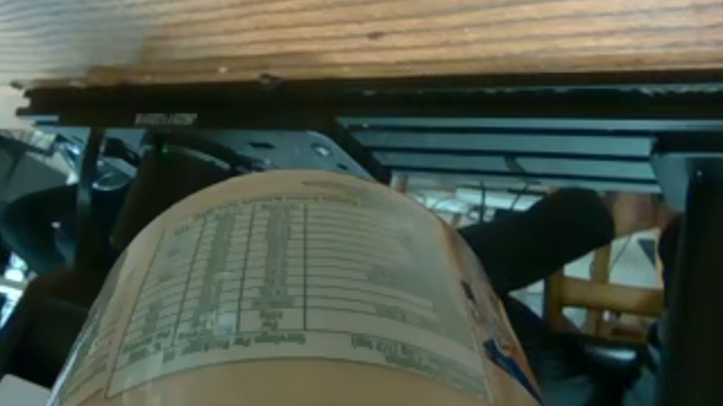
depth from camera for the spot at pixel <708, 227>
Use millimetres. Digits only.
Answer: 258
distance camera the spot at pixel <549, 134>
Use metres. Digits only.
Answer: 0.279
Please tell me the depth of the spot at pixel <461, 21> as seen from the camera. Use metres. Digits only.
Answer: 0.261
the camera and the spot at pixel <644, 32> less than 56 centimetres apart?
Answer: yes
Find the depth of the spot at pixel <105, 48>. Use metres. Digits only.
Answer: 0.368
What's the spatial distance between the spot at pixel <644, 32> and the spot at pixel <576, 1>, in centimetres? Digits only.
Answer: 2.5
